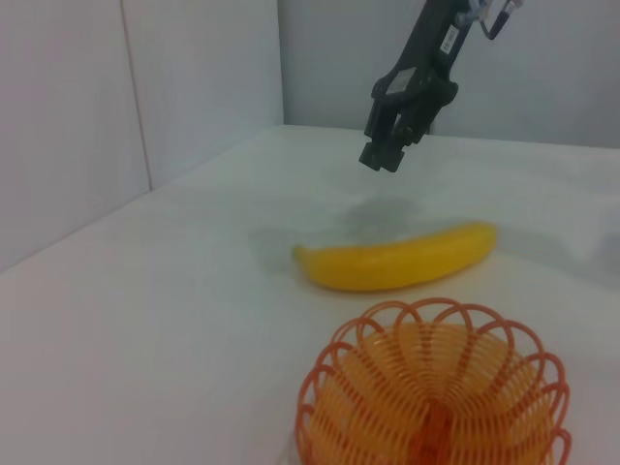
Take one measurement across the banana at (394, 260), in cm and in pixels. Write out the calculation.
True size ≈ 17.2 cm
Edges: (305, 273), (493, 247)
Size in the image = √((493 − 305)² + (273 − 247)²) = 190 px
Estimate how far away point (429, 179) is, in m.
0.720
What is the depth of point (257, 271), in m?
0.519
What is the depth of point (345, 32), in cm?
92.1
